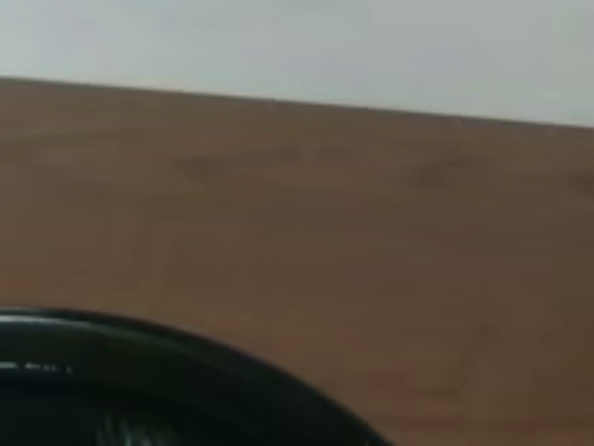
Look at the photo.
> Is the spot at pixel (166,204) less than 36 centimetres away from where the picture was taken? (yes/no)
No.
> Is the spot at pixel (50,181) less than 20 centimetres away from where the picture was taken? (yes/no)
No.
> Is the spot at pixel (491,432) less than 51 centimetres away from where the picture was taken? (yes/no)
Yes.
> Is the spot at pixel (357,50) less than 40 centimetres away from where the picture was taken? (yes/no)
No.
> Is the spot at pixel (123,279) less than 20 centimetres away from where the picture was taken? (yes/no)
No.
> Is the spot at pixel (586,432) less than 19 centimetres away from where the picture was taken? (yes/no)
No.
